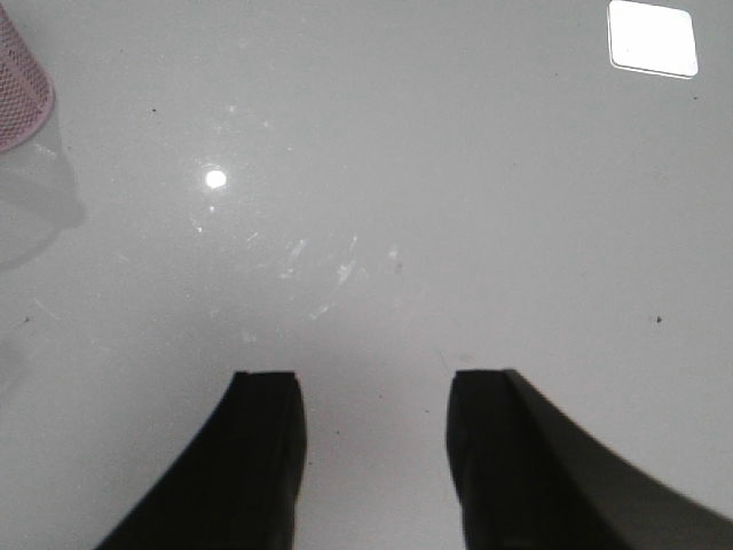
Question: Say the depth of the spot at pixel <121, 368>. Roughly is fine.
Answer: Roughly 29 cm

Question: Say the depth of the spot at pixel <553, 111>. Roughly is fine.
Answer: Roughly 38 cm

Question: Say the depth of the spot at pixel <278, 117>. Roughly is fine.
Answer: Roughly 36 cm

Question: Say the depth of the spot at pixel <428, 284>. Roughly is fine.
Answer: Roughly 32 cm

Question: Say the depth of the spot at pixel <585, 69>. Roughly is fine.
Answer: Roughly 40 cm

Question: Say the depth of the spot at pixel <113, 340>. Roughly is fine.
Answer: Roughly 30 cm

